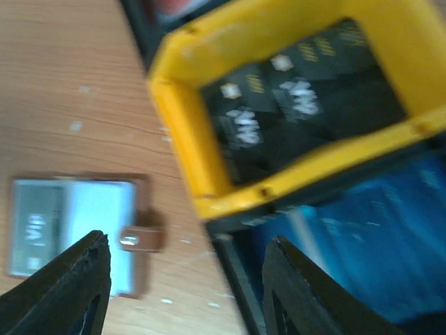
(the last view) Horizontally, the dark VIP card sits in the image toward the right.
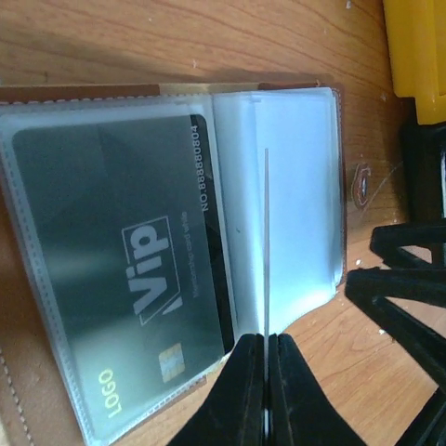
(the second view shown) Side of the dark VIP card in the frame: left.
